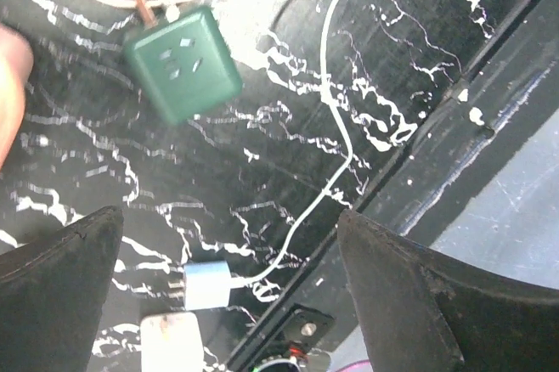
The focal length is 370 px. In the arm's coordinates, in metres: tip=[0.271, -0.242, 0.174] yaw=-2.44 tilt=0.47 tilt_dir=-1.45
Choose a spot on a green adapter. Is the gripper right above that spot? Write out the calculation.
Green adapter: at (176, 53)
Spot straight below the gripper: (176, 102)
Error right in the image ≈ -0.005 m
Error up in the image ≈ 0.046 m
Image right, in the arm's axes = (cos(yaw), sin(yaw)) = (cos(-2.44), sin(-2.44)) = (-0.764, -0.645)
Image up, in the arm's axes = (-sin(yaw), cos(yaw)) = (0.645, -0.764)
Move = error right · image right + error up · image up = -0.005 · (-0.764, -0.645) + 0.046 · (0.645, -0.764) = (0.033, -0.032) m
Goal = tip + move = (0.271, -0.242) + (0.033, -0.032) = (0.304, -0.274) m
Length of the move = √(0.033² + (-0.032)²) = 0.046 m
Lined up (within 0.02 m)? 0.046 ≥ 0.02, so no
